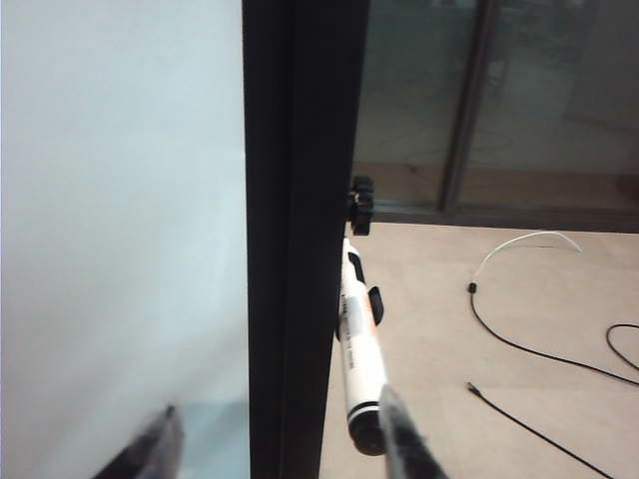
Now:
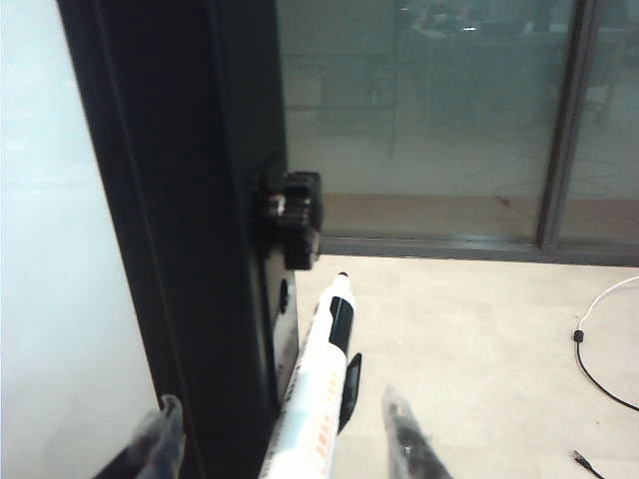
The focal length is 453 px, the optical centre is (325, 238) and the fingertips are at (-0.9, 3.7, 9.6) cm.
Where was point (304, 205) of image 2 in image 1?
[368, 198]
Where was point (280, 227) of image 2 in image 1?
[358, 212]
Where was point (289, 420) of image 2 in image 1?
[354, 321]
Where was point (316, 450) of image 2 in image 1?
[372, 334]
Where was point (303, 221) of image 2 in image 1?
[369, 209]
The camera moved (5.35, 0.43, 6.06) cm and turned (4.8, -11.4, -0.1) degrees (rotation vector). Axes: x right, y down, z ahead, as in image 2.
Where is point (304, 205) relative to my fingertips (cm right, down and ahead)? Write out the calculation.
In image 1: (368, 198)
Lens distortion: small
With the camera's turn undone = (368, 198) rotated by (-4.8, 11.4, 0.1) degrees = (462, 236)
Shift in x = 462 - 304 = 158 px
Pixels from centre = 462 - 325 = 137 px
Depth = (focal length * move right - pixels from centre * move ahead) / shift = (453 * 5.35 - 137 * 6.06) / 158 = (2423.55 - 830.22) / 158 = 1593.33 / 158 = 10.1 cm
Right of the camera = (x - centre x) * depth / focal length = (304 - 325) * 10.1 / 453 = -0.5 cm
Down from the camera = (y - centre y) * depth / focal length = (205 - 238) * 10.1 / 453 = -0.7 cm
Offset = (right, down, depth) - fingertips = (-0.5, -0.7, 10.1) - (-0.9, 3.7, 9.6) = (0.4, -4.4, 0.5) cm
Between the fingers? no
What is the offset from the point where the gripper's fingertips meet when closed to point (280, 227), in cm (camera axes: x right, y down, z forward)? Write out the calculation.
In image 1: (358, 212)
Lens distortion: small
With the camera's turn undone = (358, 212) rotated by (-4.8, 11.4, 0.1) degrees = (451, 250)
Shift in x = 451 - 280 = 171 px
Pixels from centre = 451 - 325 = 126 px
Depth = (focal length * move right - pixels from centre * move ahead) / shift = (453 * 5.35 - 126 * 6.06) / 171 = (2423.55 - 763.56) / 171 = 1659.99 / 171 = 9.7 cm
Right of the camera = (x - centre x) * depth / focal length = (280 - 325) * 9.7 / 453 = -1.0 cm
Down from the camera = (y - centre y) * depth / focal length = (227 - 238) * 9.7 / 453 = -0.2 cm
Offset = (right, down, depth) - fingertips = (-1.0, -0.2, 9.7) - (-0.9, 3.7, 9.6) = (-0.1, -3.9, 0.1) cm
Between the fingers? no
